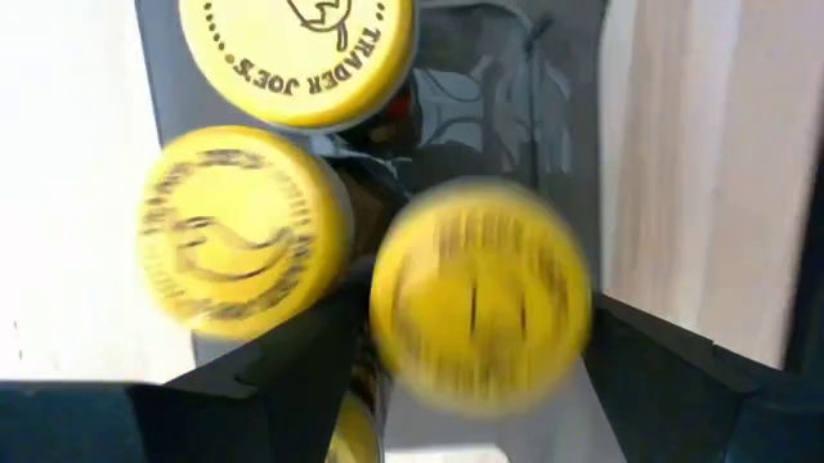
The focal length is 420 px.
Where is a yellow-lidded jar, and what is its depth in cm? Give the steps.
Position in the image: (479, 314)
Edges: (371, 297), (590, 297)
Size in pixels = 590 - 371 = 219 px
Physical size ≈ 4.6 cm
Depth = focal length * physical size / size in pixels = 420 * 4.6 / 219 = 8.8 cm
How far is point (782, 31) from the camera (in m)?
0.188
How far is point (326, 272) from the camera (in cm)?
8.8
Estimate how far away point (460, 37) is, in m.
0.189
